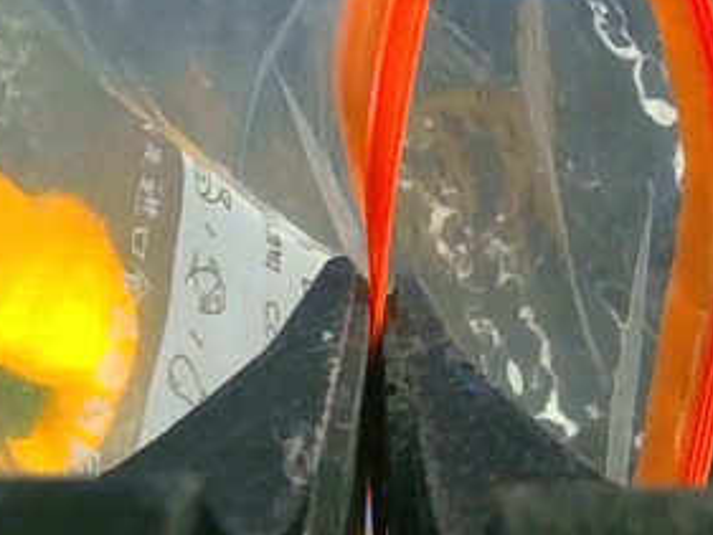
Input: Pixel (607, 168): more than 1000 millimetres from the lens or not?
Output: no
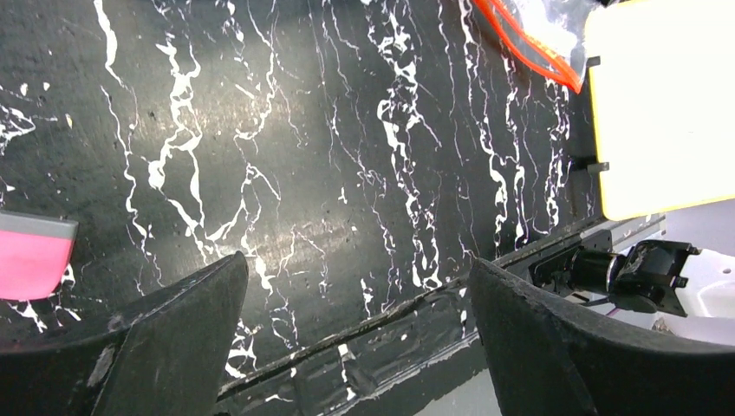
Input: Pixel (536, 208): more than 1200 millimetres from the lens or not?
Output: no
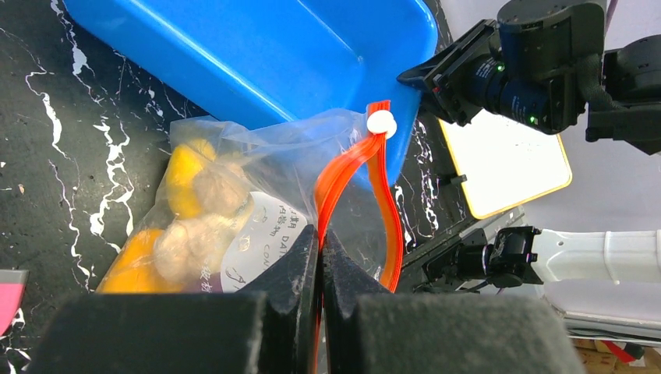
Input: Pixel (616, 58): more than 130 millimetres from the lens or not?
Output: yes
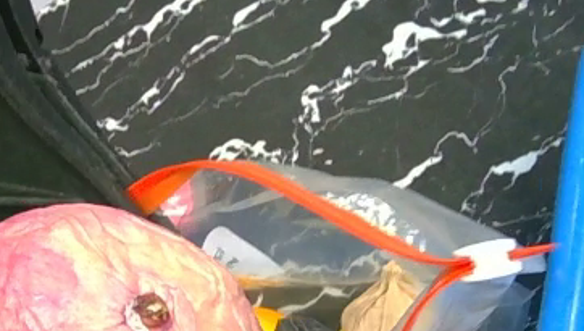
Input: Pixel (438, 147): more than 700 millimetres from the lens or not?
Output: no
